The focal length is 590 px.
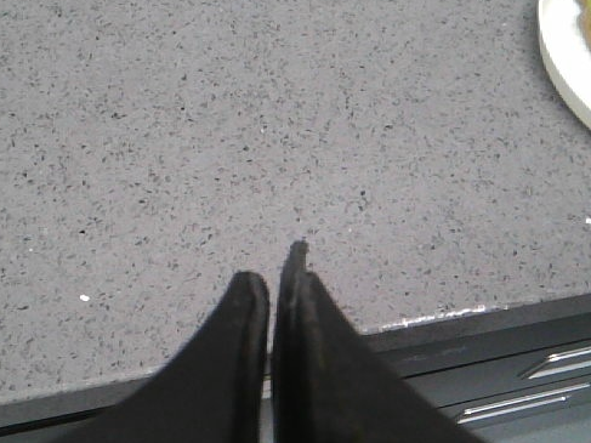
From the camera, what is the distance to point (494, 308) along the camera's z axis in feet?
0.842

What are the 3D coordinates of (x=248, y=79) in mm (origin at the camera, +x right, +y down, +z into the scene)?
(-25, -74, 305)

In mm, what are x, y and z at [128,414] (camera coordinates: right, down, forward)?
(-19, 22, 69)

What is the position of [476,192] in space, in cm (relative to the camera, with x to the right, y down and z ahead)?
(8.5, -1.4, 28.2)

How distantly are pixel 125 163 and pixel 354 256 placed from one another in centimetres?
11.6

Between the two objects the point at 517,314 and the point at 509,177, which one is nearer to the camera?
the point at 517,314

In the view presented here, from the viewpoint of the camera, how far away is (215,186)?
27.6 cm

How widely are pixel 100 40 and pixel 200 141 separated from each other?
0.087 meters

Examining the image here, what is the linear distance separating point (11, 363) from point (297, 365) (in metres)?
0.182

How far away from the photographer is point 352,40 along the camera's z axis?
0.322 metres

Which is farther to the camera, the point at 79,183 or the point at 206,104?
the point at 206,104

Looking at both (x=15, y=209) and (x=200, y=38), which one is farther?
(x=200, y=38)

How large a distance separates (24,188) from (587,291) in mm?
253

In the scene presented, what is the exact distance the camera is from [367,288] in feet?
0.844

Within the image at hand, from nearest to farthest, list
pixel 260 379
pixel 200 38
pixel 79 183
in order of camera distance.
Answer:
1. pixel 260 379
2. pixel 79 183
3. pixel 200 38

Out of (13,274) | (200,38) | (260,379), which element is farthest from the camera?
(200,38)

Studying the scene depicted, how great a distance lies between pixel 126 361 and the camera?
23.8 centimetres

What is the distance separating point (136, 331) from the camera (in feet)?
0.797

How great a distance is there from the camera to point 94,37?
12.36 inches

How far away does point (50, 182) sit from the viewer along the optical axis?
0.272 meters

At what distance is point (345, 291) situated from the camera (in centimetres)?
25.6

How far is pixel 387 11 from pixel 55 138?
0.633 ft

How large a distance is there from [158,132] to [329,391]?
23.1 centimetres
